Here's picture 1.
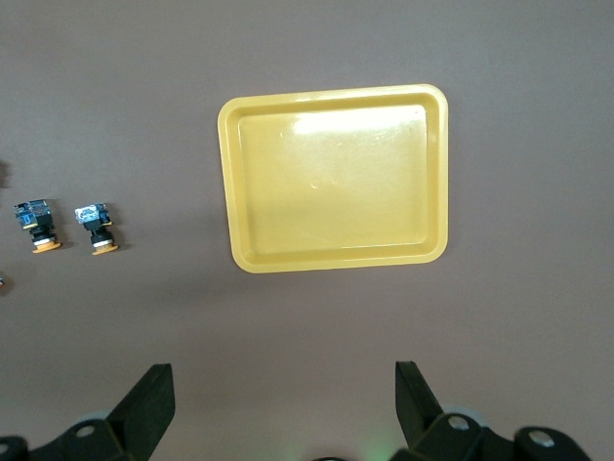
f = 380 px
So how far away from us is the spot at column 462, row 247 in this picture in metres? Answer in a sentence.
Measured from the camera, the spot at column 462, row 247 is 0.599 m away.
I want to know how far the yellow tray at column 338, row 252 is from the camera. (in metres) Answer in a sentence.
The image puts the yellow tray at column 338, row 252 at a depth of 0.603 m.
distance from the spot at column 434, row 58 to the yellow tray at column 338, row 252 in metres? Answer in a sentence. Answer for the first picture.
The segment joining the spot at column 434, row 58 and the yellow tray at column 338, row 252 has a length of 0.321 m.
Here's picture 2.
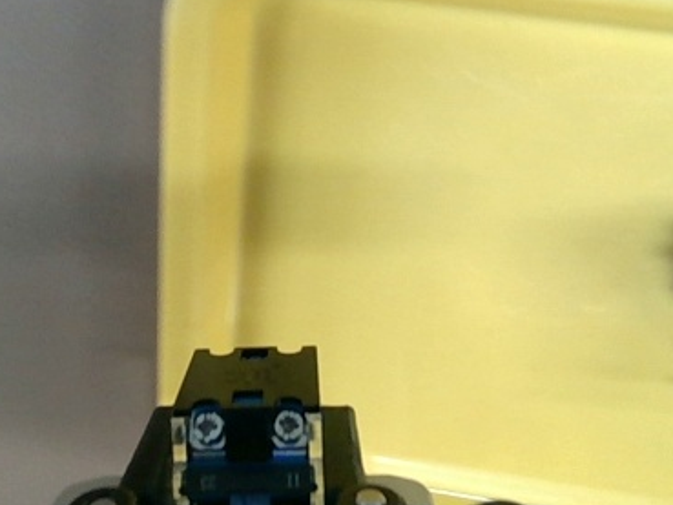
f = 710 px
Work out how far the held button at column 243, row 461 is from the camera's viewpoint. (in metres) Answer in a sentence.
The depth at the held button at column 243, row 461 is 0.132 m.
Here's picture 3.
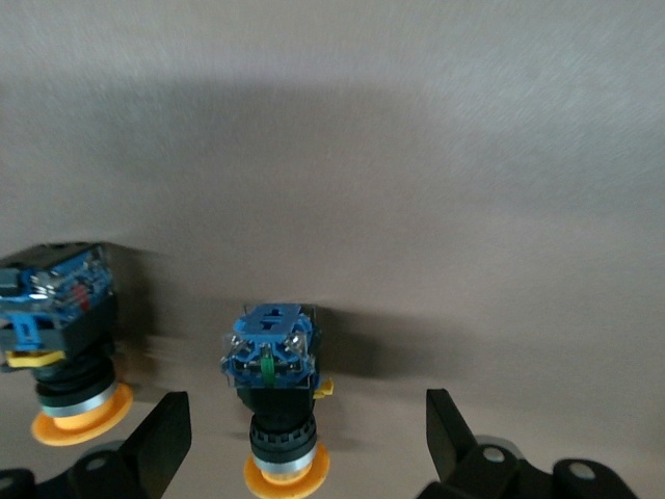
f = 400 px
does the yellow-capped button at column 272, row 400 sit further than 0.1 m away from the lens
Yes.
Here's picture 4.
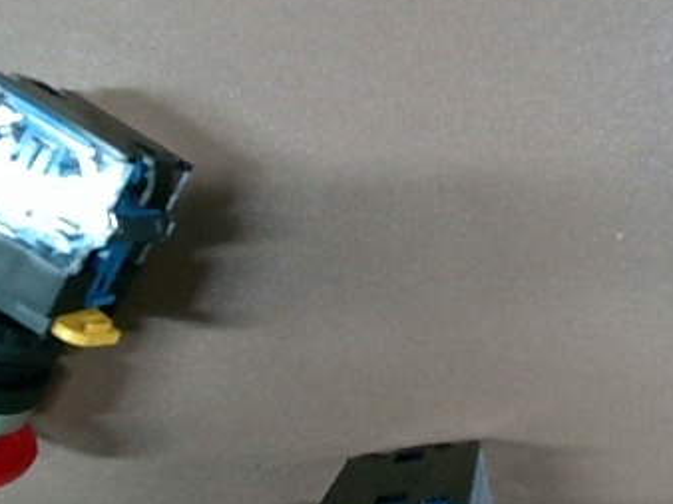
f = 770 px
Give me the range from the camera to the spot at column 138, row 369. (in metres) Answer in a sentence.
The depth at the spot at column 138, row 369 is 0.180 m.
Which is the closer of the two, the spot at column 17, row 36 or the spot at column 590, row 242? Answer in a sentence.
Looking at the spot at column 17, row 36 and the spot at column 590, row 242, what sits nearer the lens is the spot at column 590, row 242.
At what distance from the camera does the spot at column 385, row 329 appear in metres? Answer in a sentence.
Along the camera's viewing axis, the spot at column 385, row 329 is 0.165 m out.
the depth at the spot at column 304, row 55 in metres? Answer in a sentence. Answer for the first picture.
The depth at the spot at column 304, row 55 is 0.550 m.
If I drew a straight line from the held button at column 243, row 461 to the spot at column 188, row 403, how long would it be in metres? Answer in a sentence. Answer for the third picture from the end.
The estimated distance from the spot at column 188, row 403 to the held button at column 243, row 461 is 0.016 m.
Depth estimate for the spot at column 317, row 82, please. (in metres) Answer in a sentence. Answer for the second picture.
The distance from the camera to the spot at column 317, row 82 is 0.252 m.
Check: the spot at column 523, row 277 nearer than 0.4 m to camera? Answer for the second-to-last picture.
Yes.
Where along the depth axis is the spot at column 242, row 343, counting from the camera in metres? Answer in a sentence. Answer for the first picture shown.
The distance between the lens and the spot at column 242, row 343 is 0.645 m.
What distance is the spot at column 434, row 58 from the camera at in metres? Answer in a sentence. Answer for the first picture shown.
The spot at column 434, row 58 is at a depth of 0.544 m.
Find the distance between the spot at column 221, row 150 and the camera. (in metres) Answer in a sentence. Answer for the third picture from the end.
The camera sees the spot at column 221, row 150 at a depth of 0.253 m.
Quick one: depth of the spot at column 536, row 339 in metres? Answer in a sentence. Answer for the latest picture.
The spot at column 536, row 339 has a depth from the camera of 0.157 m.
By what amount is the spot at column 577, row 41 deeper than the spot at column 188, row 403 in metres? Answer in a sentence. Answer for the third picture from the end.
The depth of the spot at column 577, row 41 exceeds that of the spot at column 188, row 403 by 0.100 m.
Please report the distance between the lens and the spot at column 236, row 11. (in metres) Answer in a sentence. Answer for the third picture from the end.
The spot at column 236, row 11 is at a depth of 0.228 m.
